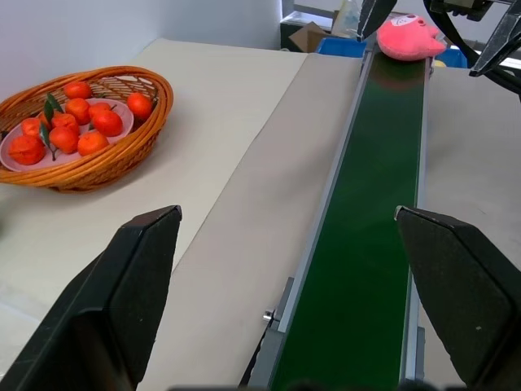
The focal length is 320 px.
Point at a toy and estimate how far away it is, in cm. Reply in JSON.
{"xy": [405, 38], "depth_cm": 46.5}
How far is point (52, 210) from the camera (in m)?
0.40
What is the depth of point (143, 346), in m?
0.07
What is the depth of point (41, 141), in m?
0.44
